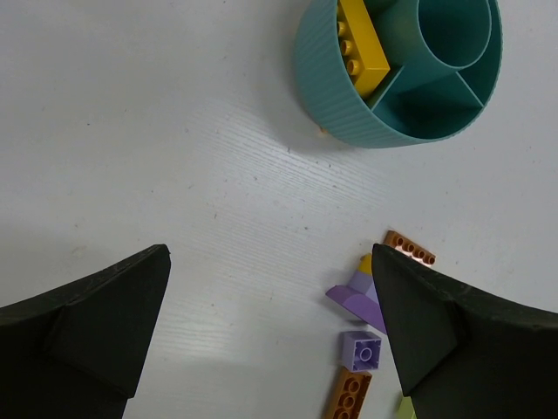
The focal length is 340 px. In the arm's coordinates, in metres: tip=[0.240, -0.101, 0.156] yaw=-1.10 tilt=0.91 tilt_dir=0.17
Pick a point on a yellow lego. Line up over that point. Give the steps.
Yellow lego: pixel (362, 43)
Spot straight below the gripper: (211, 228)
Error right in the image ≈ 0.082 m
Error up in the image ≈ 0.123 m
Image right, in the arm's axes = (cos(yaw), sin(yaw)) = (cos(-1.10), sin(-1.10)) = (0.454, -0.891)
Image up, in the arm's axes = (-sin(yaw), cos(yaw)) = (0.891, 0.454)
Move = error right * image right + error up * image up = 0.082 * (0.454, -0.891) + 0.123 * (0.891, 0.454) = (0.147, -0.017) m
Goal = tip + move = (0.240, -0.101) + (0.147, -0.017) = (0.387, -0.118) m
Length of the move = sqrt(0.147^2 + (-0.017)^2) = 0.148 m
Lined up already (within 0.02 m)? 0.148 >= 0.02, so no
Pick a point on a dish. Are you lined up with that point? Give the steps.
Dish: pixel (349, 113)
Spot straight below the gripper: (211, 228)
Error right in the image ≈ 0.086 m
Error up in the image ≈ 0.084 m
Image right, in the arm's axes = (cos(yaw), sin(yaw)) = (cos(-1.10), sin(-1.10)) = (0.454, -0.891)
Image up, in the arm's axes = (-sin(yaw), cos(yaw)) = (0.891, 0.454)
Move = error right * image right + error up * image up = 0.086 * (0.454, -0.891) + 0.084 * (0.891, 0.454) = (0.114, -0.038) m
Goal = tip + move = (0.240, -0.101) + (0.114, -0.038) = (0.354, -0.139) m
Length of the move = sqrt(0.114^2 + (-0.038)^2) = 0.120 m
Lined up (within 0.02 m)? 0.120 >= 0.02, so no
